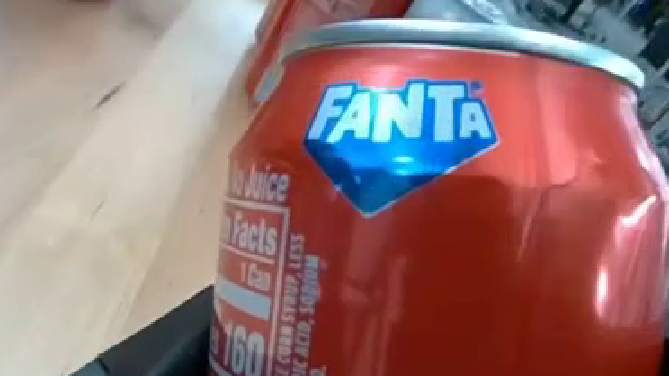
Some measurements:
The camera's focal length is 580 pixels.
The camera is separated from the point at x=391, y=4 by 0.307m.
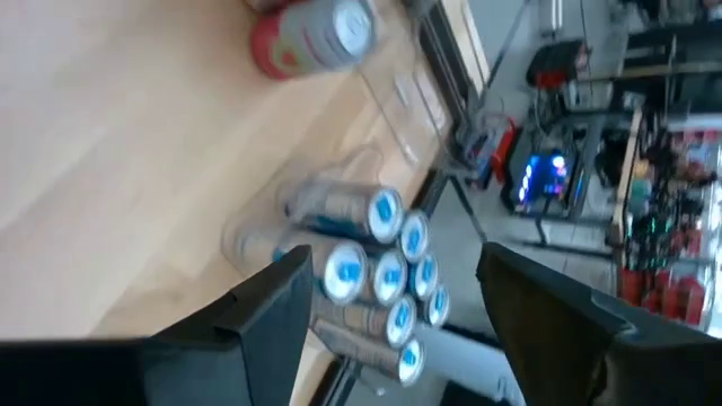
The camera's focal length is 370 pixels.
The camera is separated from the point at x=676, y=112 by 2.880m.
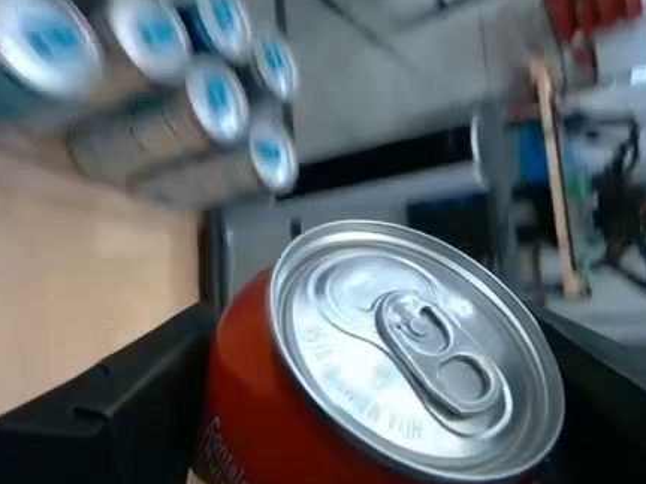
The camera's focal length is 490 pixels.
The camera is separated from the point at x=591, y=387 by 0.081m.
